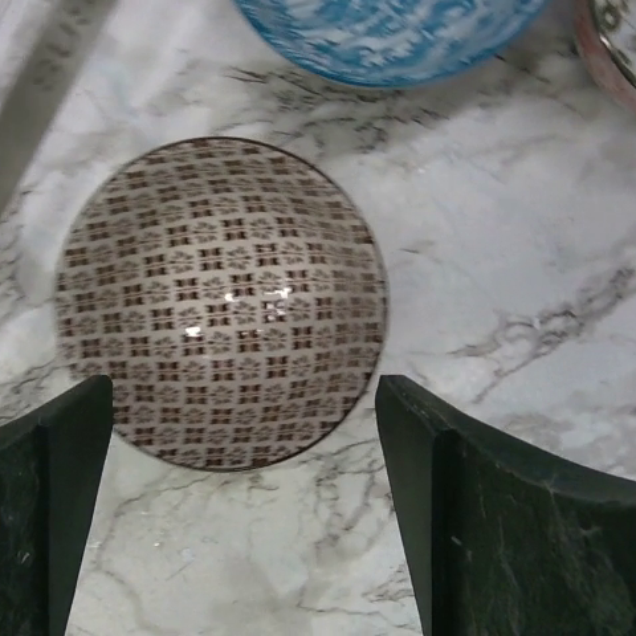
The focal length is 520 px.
From the viewpoint of this photo, the blue bowl at x=355, y=43 is 20.9 centimeters away.
From the hand's current position, the blue bowl at x=355, y=43 is to the right.
